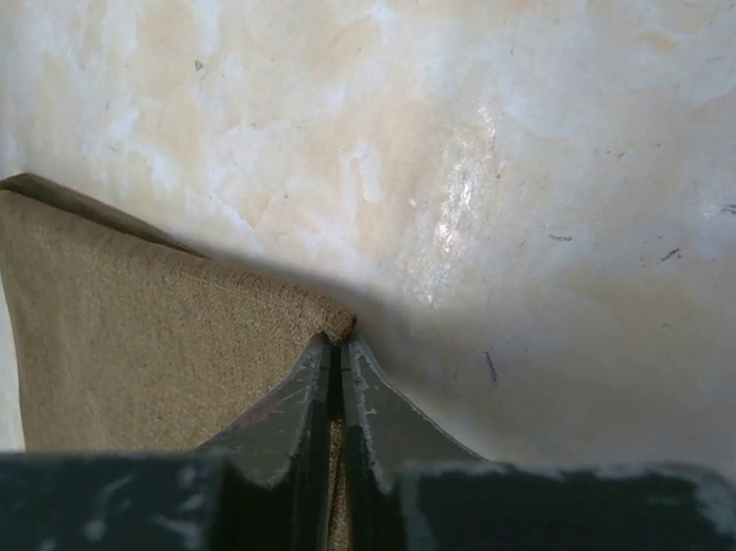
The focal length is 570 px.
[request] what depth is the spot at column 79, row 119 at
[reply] roughly 23.5 centimeters
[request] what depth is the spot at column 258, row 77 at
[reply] roughly 16.0 centimeters
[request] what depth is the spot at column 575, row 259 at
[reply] roughly 11.1 centimeters
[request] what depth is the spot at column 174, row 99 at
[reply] roughly 18.8 centimeters
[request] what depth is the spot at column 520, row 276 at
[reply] roughly 11.9 centimeters
